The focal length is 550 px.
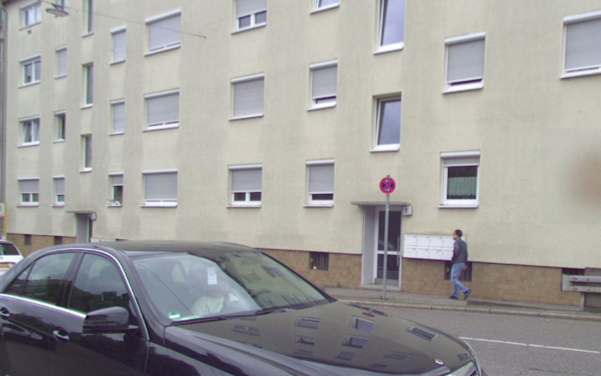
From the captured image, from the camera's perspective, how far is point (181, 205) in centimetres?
2064

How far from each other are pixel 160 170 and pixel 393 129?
30.3 feet

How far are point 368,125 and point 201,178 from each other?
7168 millimetres

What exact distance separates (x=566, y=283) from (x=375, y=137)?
705cm

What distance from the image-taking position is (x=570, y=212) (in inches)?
472

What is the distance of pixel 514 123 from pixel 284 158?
7.33 m

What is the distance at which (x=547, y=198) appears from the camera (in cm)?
1230

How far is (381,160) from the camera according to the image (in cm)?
1529

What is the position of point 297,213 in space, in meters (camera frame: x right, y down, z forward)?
(-0.08, 0.77, 17.10)

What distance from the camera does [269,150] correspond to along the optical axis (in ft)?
59.4

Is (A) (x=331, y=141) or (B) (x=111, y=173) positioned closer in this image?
(A) (x=331, y=141)

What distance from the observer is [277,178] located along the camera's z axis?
1773 cm

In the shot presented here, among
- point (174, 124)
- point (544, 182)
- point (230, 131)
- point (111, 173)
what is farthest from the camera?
point (111, 173)

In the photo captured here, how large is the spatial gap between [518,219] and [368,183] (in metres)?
4.38

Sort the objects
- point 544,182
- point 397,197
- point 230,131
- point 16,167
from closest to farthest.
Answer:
1. point 544,182
2. point 397,197
3. point 230,131
4. point 16,167

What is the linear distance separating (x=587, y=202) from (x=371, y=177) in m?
5.71

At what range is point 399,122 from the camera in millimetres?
14895

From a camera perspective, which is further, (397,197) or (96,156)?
(96,156)

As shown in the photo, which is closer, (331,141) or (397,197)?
(397,197)

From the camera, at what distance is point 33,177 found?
27.9 meters

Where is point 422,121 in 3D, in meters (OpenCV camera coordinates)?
(3.27, -1.71, 14.58)

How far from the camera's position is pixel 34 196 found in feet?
94.7

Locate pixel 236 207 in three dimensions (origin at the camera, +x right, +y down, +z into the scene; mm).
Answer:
(-2115, 654, 18839)
